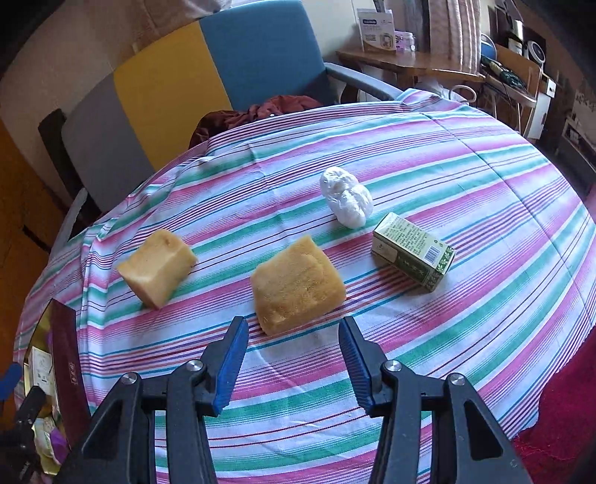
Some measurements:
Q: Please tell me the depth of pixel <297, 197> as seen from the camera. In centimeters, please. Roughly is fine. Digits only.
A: 26
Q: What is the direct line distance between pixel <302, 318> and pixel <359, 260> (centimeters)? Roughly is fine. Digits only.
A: 8
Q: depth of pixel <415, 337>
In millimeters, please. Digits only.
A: 156
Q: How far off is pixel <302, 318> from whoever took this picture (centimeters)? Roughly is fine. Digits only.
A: 17
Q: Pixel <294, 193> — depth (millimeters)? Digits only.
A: 265
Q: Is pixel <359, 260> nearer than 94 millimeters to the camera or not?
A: no
